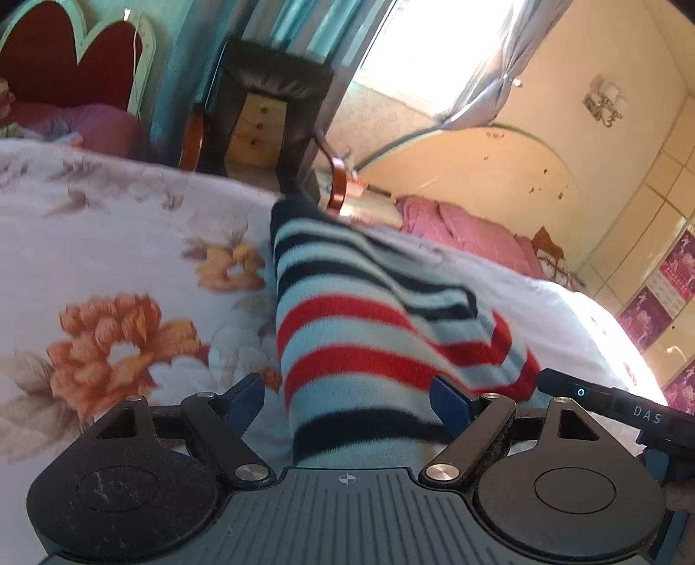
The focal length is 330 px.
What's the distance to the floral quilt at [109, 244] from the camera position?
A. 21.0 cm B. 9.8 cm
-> A. 21.0 cm
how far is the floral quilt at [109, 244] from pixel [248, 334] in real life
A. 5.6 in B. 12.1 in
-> A. 5.6 in
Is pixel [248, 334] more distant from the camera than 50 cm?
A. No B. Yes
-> A. No
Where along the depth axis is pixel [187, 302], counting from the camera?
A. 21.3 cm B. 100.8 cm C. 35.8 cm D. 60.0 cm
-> A. 21.3 cm
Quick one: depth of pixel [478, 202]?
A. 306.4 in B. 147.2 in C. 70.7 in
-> C. 70.7 in
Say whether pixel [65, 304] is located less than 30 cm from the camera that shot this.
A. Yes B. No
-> A. Yes
